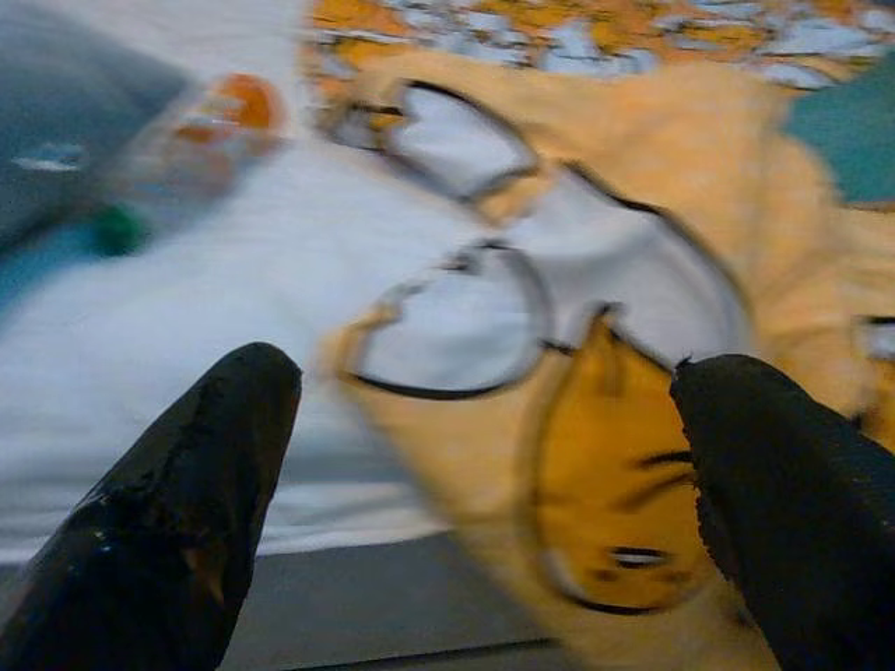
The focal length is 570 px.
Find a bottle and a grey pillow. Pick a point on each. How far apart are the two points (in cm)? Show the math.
Bottle: pixel (193, 157), depth ~ 38.1 cm
Grey pillow: pixel (79, 94), depth ~ 31.5 cm
Gap in the image plane ~ 3.7 cm
Depth gap = 38.1 - 31.5 = 6.6 cm
Total distance = sqrt(gap in the image plane**2 + depth gap**2) = sqrt(3.7**2 + 6.6**2) = 7.6 cm
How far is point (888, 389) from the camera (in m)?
0.250
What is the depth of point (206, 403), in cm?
7.5
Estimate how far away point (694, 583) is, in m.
0.272
